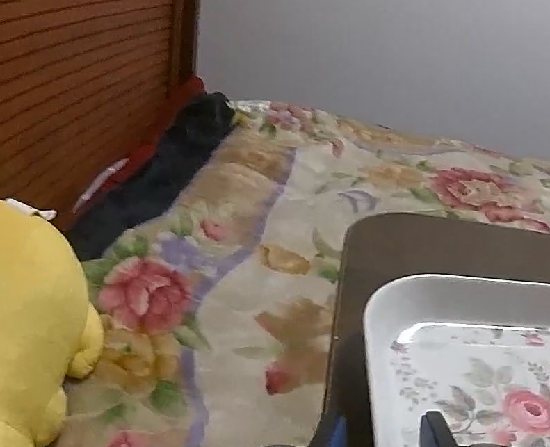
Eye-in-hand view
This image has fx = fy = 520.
Q: In this picture, how far from the camera is the surface at x=489, y=156? I need it in centimetres.
A: 127.3
Q: Measure how far the dark table at x=453, y=248 and the flowered bedspread at x=272, y=241 are from each other. I need it in centimetres.
A: 51.1
Q: Between the flowered bedspread at x=272, y=241 and the surface at x=253, y=141, which is further from where the shot was taken?
A: surface at x=253, y=141
Q: By what amount is the surface at x=56, y=177 deeper than the dark table at x=453, y=248? I need it in centimetres.
A: 46.0
Q: For this image, is the surface at x=519, y=264 less than 70 centimetres away from the camera?
A: Yes
Q: Checking: how far is the surface at x=263, y=265 from my camera right now? I need it in centimetres.
A: 73.6
Q: Under 110 centimetres from the camera, the surface at x=512, y=79?
A: No
Q: What's the camera depth reading for the surface at x=60, y=142? I need it in centimetres.
A: 75.6
